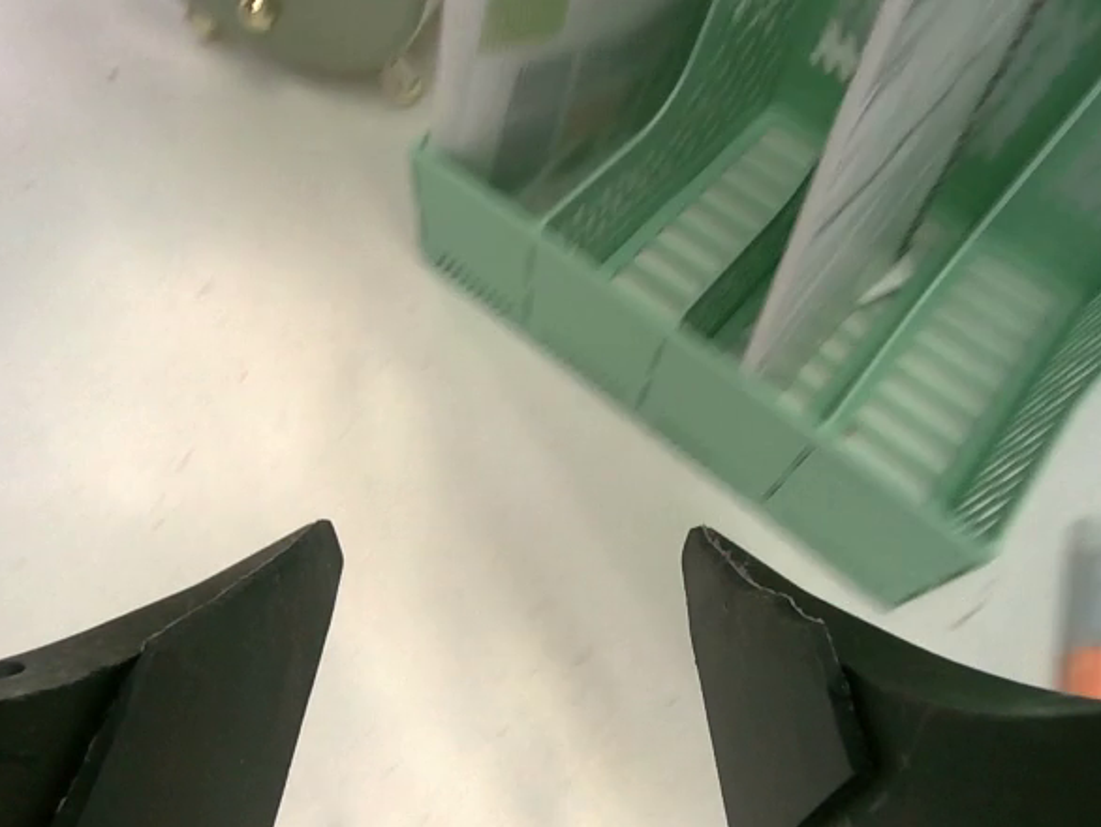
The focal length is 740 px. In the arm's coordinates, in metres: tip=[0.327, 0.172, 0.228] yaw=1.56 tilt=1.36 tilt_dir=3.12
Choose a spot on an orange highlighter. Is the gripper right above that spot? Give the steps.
Orange highlighter: at (1094, 666)
Going straight down, the gripper lands at: (499, 703)
Error right in the image ~ 0.280 m
Error up in the image ~ 0.020 m
Image right, in the arm's axes = (cos(yaw), sin(yaw)) = (cos(1.56), sin(1.56)) = (0.011, 1.000)
Image up, in the arm's axes = (-sin(yaw), cos(yaw)) = (-1.000, 0.011)
Move = error right * image right + error up * image up = 0.280 * (0.011, 1.000) + 0.020 * (-1.000, 0.011) = (-0.017, 0.280) m
Target = tip + move = (0.327, 0.172) + (-0.017, 0.280) = (0.310, 0.452) m
Distance to move = sqrt((-0.017)**2 + 0.280**2) = 0.281 m
Lined up (within 0.02 m)? 0.281 >= 0.02, so no
